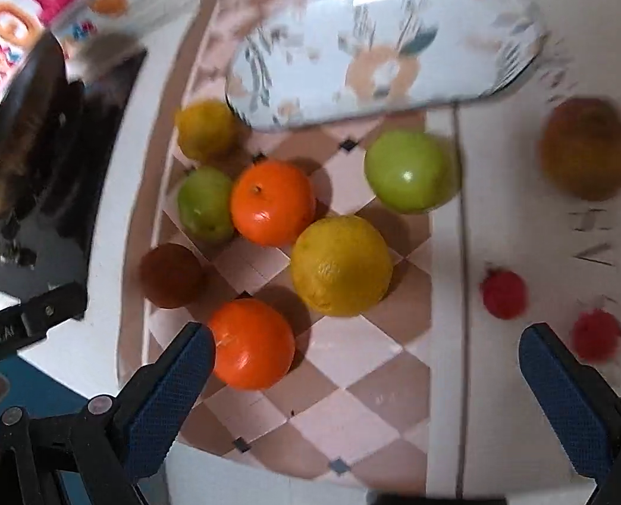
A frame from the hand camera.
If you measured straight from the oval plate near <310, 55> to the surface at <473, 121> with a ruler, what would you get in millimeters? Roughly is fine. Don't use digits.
One hundred sixty-seven millimetres.
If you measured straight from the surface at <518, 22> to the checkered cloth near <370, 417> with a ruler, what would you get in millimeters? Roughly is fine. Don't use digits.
Three hundred twenty millimetres.
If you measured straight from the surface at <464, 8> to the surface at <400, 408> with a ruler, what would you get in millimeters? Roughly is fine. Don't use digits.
Three hundred twenty-seven millimetres.
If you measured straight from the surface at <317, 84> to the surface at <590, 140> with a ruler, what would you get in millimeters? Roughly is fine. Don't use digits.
Two hundred twenty-five millimetres.
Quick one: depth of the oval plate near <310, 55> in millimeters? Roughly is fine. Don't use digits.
Three hundred ten millimetres.
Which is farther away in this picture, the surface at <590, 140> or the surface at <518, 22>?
The surface at <518, 22>.
